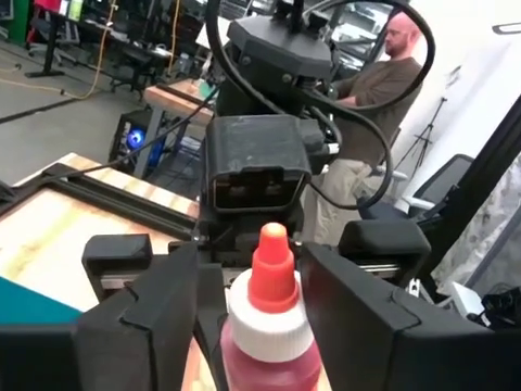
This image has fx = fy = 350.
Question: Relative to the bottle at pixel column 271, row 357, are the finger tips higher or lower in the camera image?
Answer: higher

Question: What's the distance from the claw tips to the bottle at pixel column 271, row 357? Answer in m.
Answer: ~0.028 m

